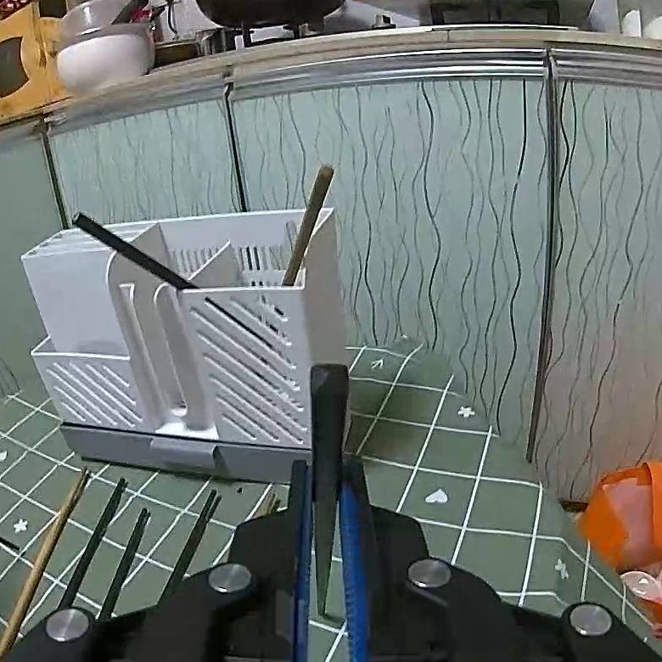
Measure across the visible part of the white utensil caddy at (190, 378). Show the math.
Actual size ≈ 19.0 cm
Opposite edges: (177, 219), (198, 470)
Size in pixels = sqrt((198 - 177)^2 + (470 - 219)^2) = 252 px
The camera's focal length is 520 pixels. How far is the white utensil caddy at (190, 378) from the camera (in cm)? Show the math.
Distance = focal length * actual size / size in pixels = 520 * 19.0 / 252 = 39.2 cm
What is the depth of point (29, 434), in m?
0.467
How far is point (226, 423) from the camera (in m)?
0.365
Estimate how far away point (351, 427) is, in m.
0.439
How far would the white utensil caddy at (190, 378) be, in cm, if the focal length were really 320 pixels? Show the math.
Distance = focal length * actual size / size in pixels = 320 * 19.0 / 252 = 24.1 cm
